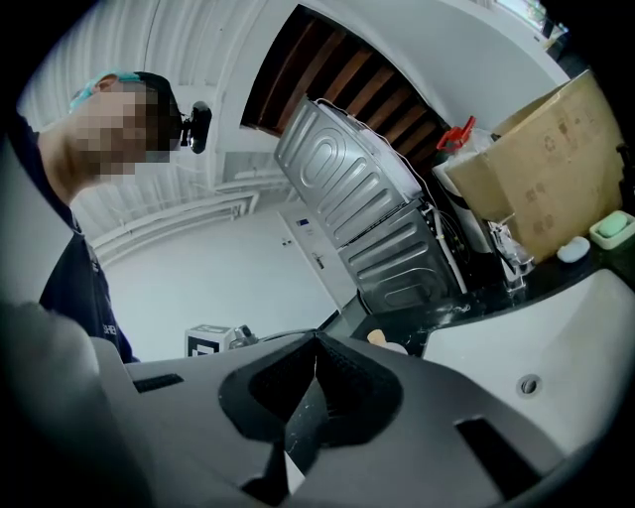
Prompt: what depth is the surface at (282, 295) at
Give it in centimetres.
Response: Around 205.2 centimetres.

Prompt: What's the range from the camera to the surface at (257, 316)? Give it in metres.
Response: Around 1.779 metres.

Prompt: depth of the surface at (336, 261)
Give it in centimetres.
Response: Around 279.5 centimetres.

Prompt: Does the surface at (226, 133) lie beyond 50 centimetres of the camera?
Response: Yes.

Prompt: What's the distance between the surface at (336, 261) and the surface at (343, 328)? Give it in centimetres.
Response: Around 120.1 centimetres.

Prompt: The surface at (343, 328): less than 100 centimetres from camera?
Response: No.

